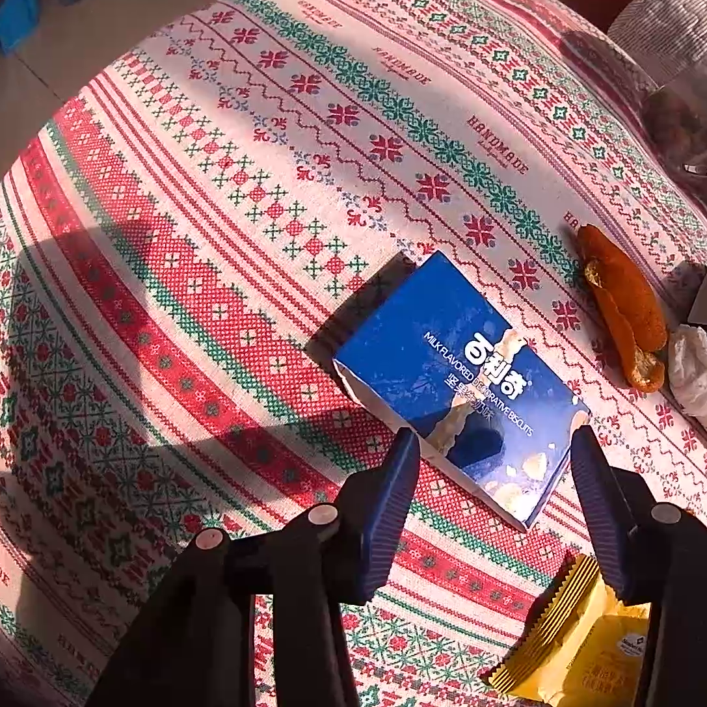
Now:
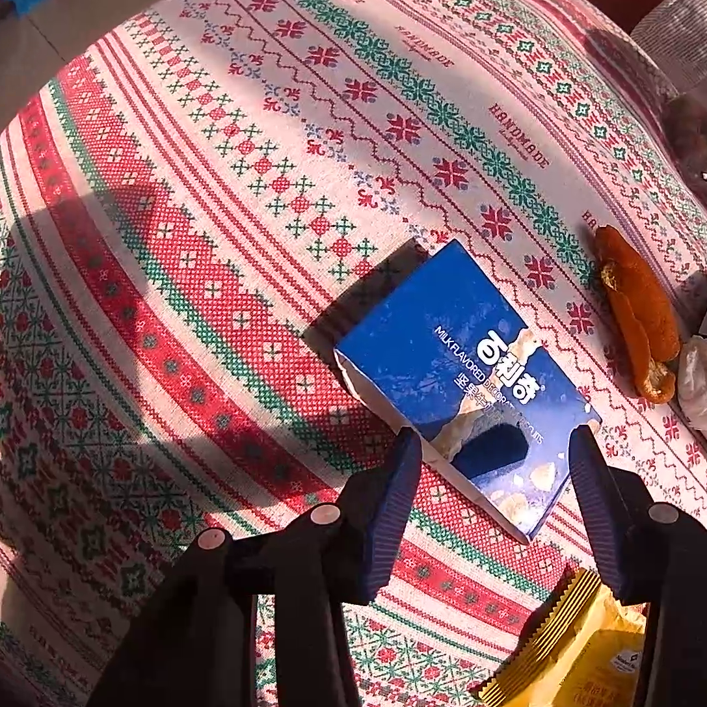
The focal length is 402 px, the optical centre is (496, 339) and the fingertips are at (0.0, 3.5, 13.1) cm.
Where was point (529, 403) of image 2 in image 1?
[517, 399]
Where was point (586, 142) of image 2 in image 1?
[564, 145]
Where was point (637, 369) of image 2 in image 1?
[624, 361]
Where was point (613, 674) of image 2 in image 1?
[619, 658]
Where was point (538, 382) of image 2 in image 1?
[525, 378]
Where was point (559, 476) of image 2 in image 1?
[551, 466]
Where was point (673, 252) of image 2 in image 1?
[657, 244]
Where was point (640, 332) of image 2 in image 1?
[625, 325]
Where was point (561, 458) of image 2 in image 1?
[552, 449]
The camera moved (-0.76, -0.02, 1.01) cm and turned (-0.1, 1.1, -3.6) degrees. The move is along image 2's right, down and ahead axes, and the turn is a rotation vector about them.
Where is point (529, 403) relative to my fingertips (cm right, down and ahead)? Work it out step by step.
Same point in image 1: (517, 399)
Lens distortion: small
With the camera's turn undone = (517, 399) rotated by (0.1, -1.1, 3.6) degrees = (505, 399)
Parallax in x = 505 - 529 = -24 px
Pixels from centre = 505 - 496 = 9 px
Depth = (focal length · move right - pixels from centre · move ahead) / parallax = (402 · (-0.76) - 9 · 1.01) / (-24) = (-305.52 - 9.09) / (-24) = -314.61 / (-24) = 13.1 cm
Right of the camera = (x - centre x) · depth / focal length = (529 - 496) · 13.1 / 402 = 1.1 cm
Down from the camera = (y - centre y) · depth / focal length = (403 - 339) · 13.1 / 402 = 2.1 cm
Offset = (right, down, depth) - fingertips = (1.1, 2.1, 13.1) - (0.0, 3.5, 13.1) = (1.1, -1.4, 0.0) cm
Between the fingers? maybe
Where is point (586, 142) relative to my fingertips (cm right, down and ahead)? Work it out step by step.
Same point in image 1: (564, 145)
Lens distortion: too large to triangulate
Depth by eye ≈ 19.5 cm
Right of the camera ≈ 4.8 cm
Down from the camera ≈ -10.7 cm
Offset = (right, down, depth) - fingertips = (4.8, -10.7, 19.5) - (0.0, 3.5, 13.1) = (4.8, -14.2, 6.4) cm
Between the fingers? no
